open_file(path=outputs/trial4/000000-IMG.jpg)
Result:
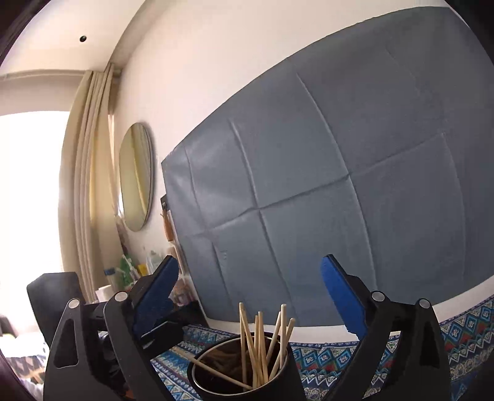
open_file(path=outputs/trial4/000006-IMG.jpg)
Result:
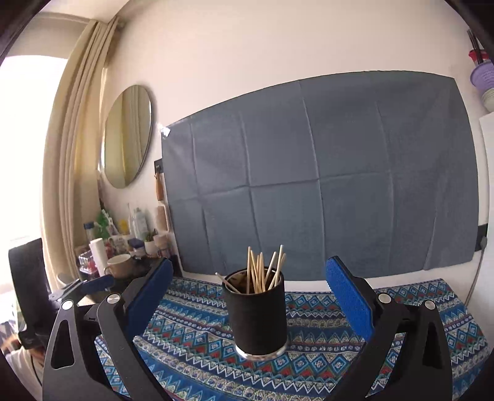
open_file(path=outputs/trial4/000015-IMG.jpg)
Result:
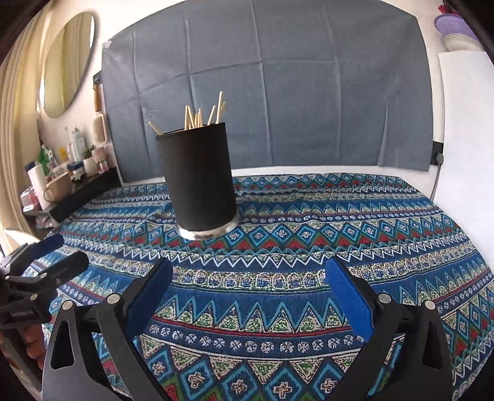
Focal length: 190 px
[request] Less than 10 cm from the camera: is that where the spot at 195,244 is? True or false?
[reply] False
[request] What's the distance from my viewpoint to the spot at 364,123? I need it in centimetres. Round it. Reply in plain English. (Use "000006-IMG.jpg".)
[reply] The range from the camera to the spot at 364,123 is 40 cm.
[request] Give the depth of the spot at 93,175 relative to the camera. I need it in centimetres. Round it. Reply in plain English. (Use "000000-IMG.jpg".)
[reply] From where the picture was taken, the spot at 93,175 is about 91 cm away.
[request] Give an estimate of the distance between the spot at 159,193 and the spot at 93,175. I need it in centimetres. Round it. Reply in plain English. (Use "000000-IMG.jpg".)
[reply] The segment joining the spot at 159,193 and the spot at 93,175 has a length of 68 cm.
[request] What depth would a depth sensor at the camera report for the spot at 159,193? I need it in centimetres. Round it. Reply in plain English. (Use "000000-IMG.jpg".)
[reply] The camera depth at the spot at 159,193 is 71 cm.
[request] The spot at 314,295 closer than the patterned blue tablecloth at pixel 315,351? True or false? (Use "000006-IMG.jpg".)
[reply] False
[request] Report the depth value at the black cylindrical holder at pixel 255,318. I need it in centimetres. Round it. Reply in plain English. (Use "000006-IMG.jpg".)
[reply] The black cylindrical holder at pixel 255,318 sits 27 cm from the camera.
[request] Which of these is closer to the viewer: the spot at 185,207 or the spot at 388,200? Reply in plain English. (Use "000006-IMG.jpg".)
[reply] Of the spot at 185,207 and the spot at 388,200, the shallower in depth is the spot at 388,200.
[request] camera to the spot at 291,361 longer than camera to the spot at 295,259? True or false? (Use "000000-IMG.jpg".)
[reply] False
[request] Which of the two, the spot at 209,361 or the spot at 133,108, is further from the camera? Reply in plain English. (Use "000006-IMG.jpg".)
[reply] As for the spot at 209,361 and the spot at 133,108, the farther away is the spot at 133,108.
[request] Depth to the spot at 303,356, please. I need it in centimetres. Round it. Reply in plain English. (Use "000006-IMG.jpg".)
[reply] Seen from the camera, the spot at 303,356 lies at a depth of 26 cm.
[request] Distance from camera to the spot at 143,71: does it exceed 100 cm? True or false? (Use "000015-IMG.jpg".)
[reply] False
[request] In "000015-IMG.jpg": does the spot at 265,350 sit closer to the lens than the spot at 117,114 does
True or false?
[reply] True
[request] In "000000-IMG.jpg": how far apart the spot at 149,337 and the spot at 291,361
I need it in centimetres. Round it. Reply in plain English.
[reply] The straight-line distance between the spot at 149,337 and the spot at 291,361 is 12 cm.
